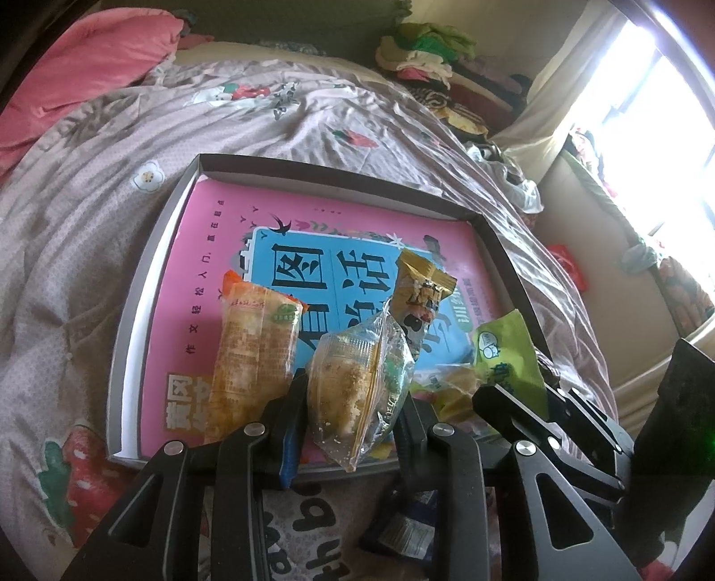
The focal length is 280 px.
The spot at pixel (359, 288) — depth, in inches? Use a full sentence. Measured from the camera, the spot at pixel (359, 288) is 7.8in away.
Camera-to-spot at pixel (487, 131) range, in inches? Tell me briefly. The depth of the spot at pixel (487, 131) is 50.5in.
I'd like the distance from the camera to the spot at pixel (341, 103). (in inches) Use a full sentence. The distance from the camera to the spot at pixel (341, 103) comes out to 18.0in.
Is the camera more than 5in away from the spot at pixel (224, 250)? True or false? true
The spot at pixel (284, 463) or the spot at pixel (249, 239), which one's closer? Use a full sentence. In the comparison between the spot at pixel (249, 239) and the spot at pixel (284, 463), the closer to the camera is the spot at pixel (284, 463).
What's the distance from my viewpoint to the spot at pixel (349, 524), in inches? Use a full sentence. The camera sees the spot at pixel (349, 524) at a depth of 4.4in.
